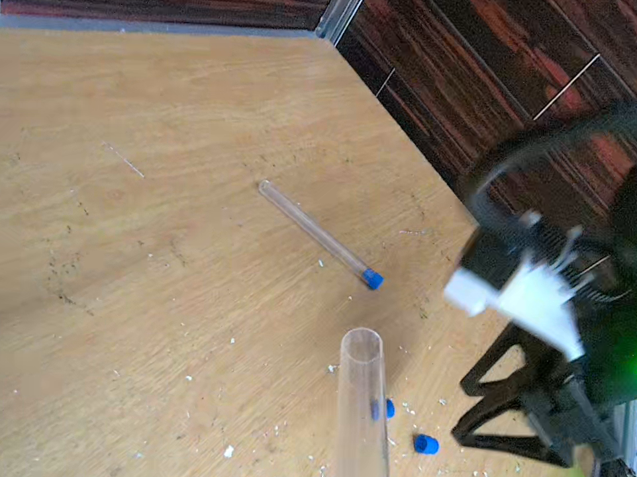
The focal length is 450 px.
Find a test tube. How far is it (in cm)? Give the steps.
Location: (269, 191)
Edges: (260, 181), (379, 286)
Apparent size = √((379 − 260)² + (286 − 181)²) = 159 px
True size ≈ 16.3 cm
Distance from the camera = focal length × true size ÷ apparent size = 450 × 16.3 ÷ 159 = 46.1 cm
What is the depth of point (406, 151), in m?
0.71
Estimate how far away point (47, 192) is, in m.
0.33
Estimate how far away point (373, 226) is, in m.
0.56
